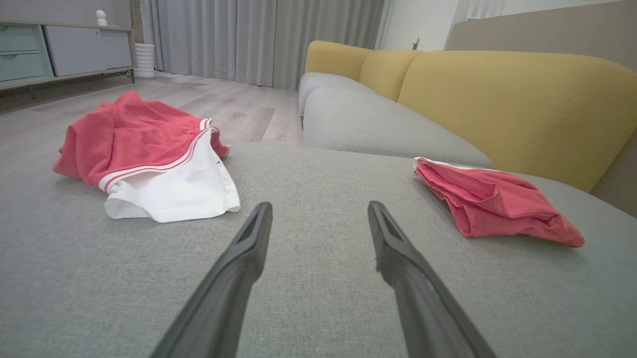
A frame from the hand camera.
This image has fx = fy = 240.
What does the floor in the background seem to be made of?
It seems to be made of light wood or wood-look planks.
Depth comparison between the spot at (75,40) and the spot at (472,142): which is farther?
I think the spot at (75,40).
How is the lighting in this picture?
Bright and even
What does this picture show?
A gripper's two fingers reach over a grey cushioned seat where two red and white cloth items lie, with a yellow-backed sofa and a living room behind.
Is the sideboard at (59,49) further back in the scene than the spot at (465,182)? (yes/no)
Yes
